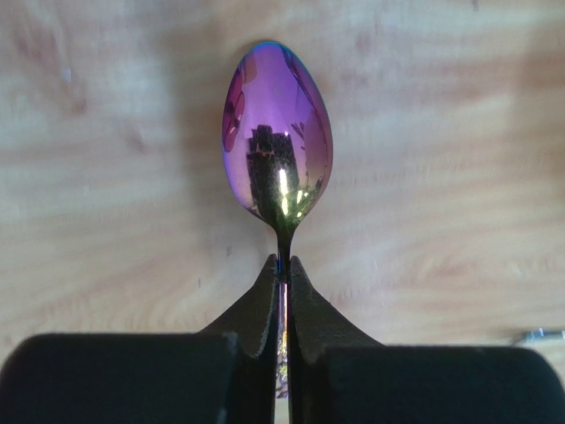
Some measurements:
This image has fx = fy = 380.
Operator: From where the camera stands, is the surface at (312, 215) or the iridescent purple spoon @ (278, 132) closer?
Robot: The iridescent purple spoon @ (278, 132).
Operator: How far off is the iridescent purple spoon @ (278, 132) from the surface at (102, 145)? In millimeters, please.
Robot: The distance is about 59 mm.
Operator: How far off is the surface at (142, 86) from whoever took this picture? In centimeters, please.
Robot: 12 cm, roughly.
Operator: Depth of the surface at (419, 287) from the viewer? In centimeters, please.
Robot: Close to 19 cm.
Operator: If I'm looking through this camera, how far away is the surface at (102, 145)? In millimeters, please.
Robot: The surface at (102, 145) sits about 125 mm away.
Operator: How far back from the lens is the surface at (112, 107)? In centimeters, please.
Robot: The camera is 12 cm from the surface at (112, 107).
